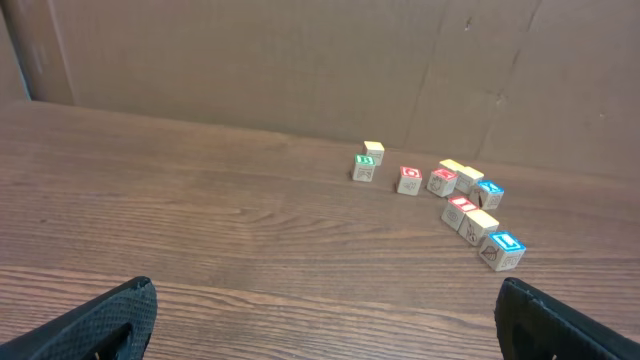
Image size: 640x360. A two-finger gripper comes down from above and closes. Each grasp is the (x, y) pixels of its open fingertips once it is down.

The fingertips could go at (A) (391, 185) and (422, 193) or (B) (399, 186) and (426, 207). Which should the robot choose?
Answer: A

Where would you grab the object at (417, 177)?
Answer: [[394, 176], [418, 196]]

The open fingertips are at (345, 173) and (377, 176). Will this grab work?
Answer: Yes

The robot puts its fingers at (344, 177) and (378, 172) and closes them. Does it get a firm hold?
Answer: Yes

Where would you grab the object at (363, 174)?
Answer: [[347, 163], [374, 184]]

